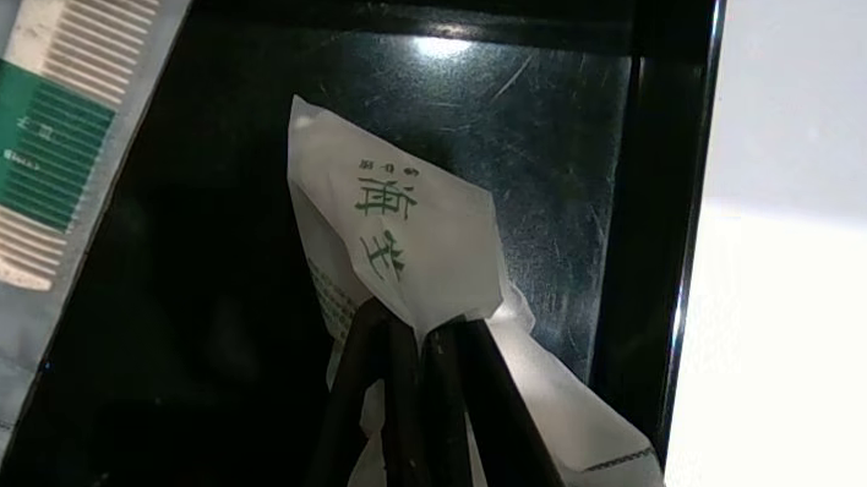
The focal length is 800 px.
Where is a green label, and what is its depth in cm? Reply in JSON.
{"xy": [36, 127], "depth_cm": 17.0}
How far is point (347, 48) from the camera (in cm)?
16.9
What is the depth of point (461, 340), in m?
0.12
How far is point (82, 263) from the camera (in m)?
0.17
